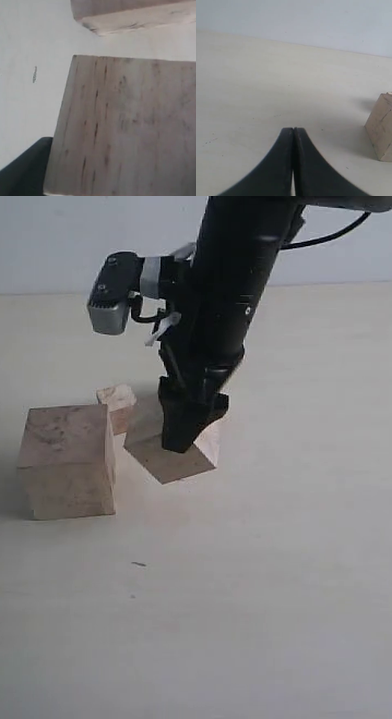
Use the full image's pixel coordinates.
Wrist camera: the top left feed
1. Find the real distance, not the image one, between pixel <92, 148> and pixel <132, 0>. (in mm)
~81 millimeters.
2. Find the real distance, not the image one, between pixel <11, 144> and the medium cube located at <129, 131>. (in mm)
~175 millimeters.
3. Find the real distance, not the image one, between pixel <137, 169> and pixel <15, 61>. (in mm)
~177 millimeters.
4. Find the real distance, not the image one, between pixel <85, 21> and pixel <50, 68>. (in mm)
~90 millimeters.
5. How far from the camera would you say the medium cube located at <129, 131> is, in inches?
~3.8 inches.
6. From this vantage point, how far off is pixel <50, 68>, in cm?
~23.3 centimeters.
